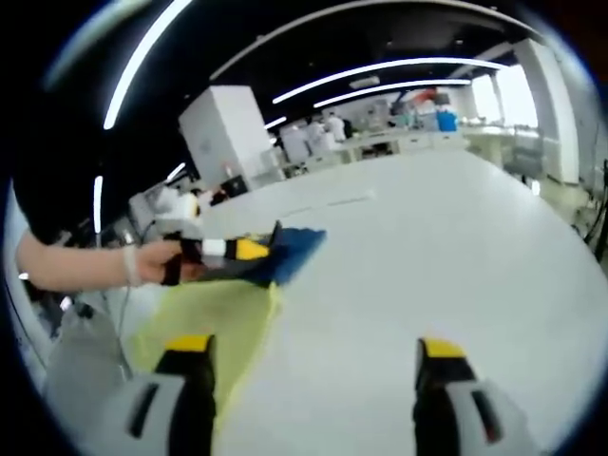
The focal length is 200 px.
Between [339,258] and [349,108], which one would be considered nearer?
[339,258]

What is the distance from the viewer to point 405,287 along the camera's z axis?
21.1cm

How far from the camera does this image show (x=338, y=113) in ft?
16.864

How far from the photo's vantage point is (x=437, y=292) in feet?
0.607

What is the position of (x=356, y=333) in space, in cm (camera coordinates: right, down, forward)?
(4.5, 8.9, 18.5)

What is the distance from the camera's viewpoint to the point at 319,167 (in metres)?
2.413

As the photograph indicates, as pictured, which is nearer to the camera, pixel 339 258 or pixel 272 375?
pixel 272 375

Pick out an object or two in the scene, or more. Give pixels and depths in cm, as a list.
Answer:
- garment (290,249): 36.8 cm

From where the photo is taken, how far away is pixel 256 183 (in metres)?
2.909

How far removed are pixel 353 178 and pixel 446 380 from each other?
0.702m

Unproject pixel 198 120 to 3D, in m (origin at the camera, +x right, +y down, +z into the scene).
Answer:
(-1.858, -2.045, 2.397)

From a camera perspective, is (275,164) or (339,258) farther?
(275,164)

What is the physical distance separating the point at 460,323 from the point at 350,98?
21.695 feet

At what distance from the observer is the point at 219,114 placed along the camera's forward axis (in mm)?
2270

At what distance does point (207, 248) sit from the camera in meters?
0.259

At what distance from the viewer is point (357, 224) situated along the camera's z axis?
1.237ft

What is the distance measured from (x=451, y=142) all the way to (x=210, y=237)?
239.6 centimetres

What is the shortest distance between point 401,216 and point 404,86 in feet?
20.822
